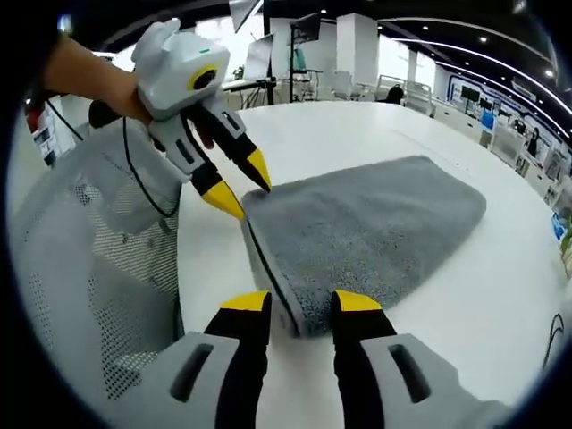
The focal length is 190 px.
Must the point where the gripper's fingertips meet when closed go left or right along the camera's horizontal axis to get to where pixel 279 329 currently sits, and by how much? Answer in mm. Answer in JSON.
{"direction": "left", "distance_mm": 25}

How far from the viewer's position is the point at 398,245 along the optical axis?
0.168 metres

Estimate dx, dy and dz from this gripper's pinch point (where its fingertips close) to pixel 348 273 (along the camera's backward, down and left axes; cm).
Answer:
(-2.1, 0.0, -3.3)

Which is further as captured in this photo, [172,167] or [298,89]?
[298,89]

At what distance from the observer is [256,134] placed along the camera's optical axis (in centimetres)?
44.1

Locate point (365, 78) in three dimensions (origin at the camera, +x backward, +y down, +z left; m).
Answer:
(-3.447, -3.063, -1.640)

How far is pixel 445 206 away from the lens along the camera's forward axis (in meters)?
0.213

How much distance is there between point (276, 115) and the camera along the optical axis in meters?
0.587

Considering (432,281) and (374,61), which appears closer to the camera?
(432,281)

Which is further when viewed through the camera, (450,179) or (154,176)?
(450,179)

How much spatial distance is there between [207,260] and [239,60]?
4017 mm

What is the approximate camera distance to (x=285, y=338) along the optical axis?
0.120 metres

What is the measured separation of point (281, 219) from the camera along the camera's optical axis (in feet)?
0.661

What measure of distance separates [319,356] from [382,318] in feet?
0.249

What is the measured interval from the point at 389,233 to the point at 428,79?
283.26 inches

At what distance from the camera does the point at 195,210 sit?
0.232 meters

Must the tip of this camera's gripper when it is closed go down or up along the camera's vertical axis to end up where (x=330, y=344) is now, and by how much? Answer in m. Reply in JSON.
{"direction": "down", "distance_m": 0.049}

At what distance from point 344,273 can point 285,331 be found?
0.226 feet

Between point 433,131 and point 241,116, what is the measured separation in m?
0.751

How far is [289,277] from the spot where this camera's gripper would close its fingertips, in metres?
0.027

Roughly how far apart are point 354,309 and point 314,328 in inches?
1.78

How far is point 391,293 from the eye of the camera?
0.135m

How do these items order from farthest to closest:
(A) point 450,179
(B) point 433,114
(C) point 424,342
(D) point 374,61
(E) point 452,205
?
1. (D) point 374,61
2. (B) point 433,114
3. (A) point 450,179
4. (E) point 452,205
5. (C) point 424,342

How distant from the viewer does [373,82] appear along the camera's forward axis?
3.575 m

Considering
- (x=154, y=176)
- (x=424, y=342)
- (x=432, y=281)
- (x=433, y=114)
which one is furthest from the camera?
(x=433, y=114)

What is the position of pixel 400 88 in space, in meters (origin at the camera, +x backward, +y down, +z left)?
(-2.044, -1.772, -1.538)

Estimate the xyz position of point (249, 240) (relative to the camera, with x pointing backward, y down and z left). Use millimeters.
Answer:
(-194, 34, 49)
